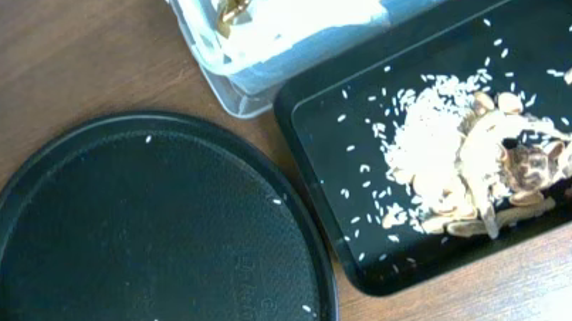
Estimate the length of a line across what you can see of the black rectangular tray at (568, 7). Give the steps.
Actual size ≈ 19.6 cm
Edges: (447, 1), (545, 230)
Apparent size = sqrt((545 - 447)^2 + (230 - 1)^2) = 249 px
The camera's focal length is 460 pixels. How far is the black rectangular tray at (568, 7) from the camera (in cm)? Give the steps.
Depth = focal length * actual size / apparent size = 460 * 19.6 / 249 = 36.2 cm
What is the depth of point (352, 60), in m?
0.389
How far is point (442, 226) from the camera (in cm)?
37.3
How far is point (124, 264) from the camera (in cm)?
44.0
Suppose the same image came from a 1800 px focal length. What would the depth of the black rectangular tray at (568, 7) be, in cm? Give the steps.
Depth = focal length * actual size / apparent size = 1800 * 19.6 / 249 = 141.7 cm
